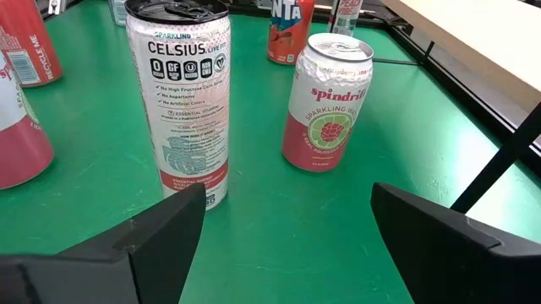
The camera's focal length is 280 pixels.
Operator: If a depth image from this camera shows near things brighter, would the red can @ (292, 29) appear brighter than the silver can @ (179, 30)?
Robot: no
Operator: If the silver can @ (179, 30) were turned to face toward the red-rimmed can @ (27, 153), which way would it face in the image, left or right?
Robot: left
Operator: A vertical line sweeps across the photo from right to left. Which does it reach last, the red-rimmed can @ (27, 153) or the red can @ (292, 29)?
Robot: the red-rimmed can
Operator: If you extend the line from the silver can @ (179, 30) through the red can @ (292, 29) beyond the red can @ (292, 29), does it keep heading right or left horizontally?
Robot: right
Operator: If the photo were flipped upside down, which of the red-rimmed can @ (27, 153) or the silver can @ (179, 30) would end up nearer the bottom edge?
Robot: the silver can
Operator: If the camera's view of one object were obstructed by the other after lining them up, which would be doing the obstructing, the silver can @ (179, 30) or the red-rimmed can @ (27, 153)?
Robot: the silver can
